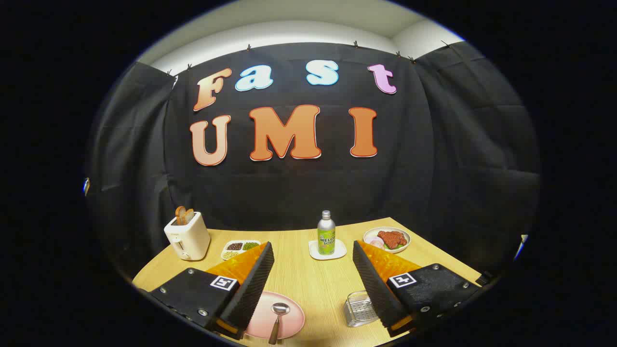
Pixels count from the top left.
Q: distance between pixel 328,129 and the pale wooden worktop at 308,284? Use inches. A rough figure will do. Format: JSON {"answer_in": 29}
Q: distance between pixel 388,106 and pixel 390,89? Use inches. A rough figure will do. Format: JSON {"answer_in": 6}
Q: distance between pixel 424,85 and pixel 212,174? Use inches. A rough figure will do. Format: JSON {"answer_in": 60}
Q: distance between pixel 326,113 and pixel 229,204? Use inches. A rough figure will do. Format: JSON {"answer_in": 30}
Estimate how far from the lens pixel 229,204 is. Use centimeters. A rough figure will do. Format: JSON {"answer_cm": 79}
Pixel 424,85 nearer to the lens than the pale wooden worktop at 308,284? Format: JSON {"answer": false}
